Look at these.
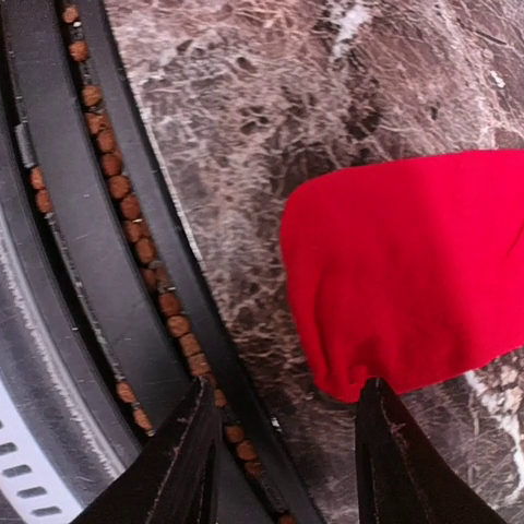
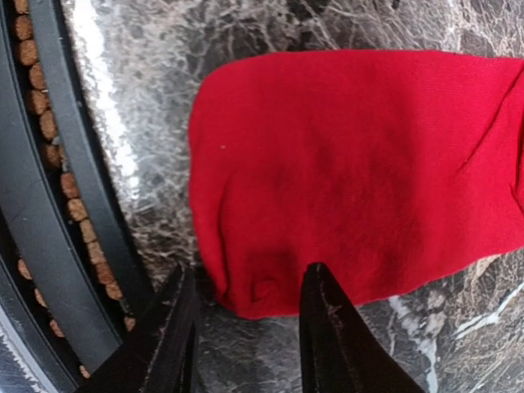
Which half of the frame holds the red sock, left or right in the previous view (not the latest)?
right
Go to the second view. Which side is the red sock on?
right
